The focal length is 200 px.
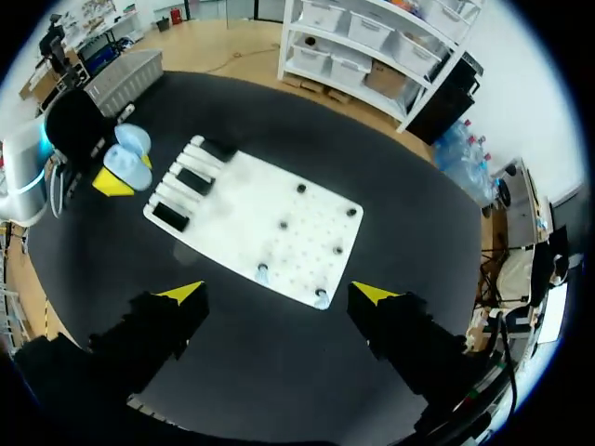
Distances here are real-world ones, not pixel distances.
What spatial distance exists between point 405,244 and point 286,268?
0.656 ft

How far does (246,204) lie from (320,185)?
112mm

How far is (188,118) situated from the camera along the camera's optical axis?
0.304 meters

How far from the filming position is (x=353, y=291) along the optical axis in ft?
0.319

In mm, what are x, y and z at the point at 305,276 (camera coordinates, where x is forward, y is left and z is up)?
(243, -25, -76)

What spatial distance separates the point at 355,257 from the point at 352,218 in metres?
0.057

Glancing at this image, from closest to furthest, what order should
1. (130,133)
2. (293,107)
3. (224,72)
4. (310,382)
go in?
(130,133), (310,382), (293,107), (224,72)

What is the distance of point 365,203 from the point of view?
0.954 feet

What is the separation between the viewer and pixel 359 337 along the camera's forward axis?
22.9 centimetres

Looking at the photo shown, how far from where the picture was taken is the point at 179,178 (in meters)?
0.238

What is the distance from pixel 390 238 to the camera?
278 mm

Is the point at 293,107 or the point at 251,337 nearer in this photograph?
the point at 251,337

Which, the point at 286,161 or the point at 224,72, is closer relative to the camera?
the point at 286,161

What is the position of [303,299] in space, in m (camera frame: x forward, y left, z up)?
(0.235, -0.023, -0.106)

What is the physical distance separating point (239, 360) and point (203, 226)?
18.9 centimetres

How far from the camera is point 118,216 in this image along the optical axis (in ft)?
0.777

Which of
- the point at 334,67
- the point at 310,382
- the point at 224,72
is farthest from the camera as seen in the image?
the point at 224,72

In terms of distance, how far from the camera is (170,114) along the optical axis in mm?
304

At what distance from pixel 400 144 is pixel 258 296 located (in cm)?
38.9

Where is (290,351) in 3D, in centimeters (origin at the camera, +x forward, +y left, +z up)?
(21.6, -0.6, -17.9)

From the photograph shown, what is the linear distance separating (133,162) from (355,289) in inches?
6.83

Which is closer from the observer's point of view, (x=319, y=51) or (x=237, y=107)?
(x=237, y=107)

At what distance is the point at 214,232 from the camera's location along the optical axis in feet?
0.809
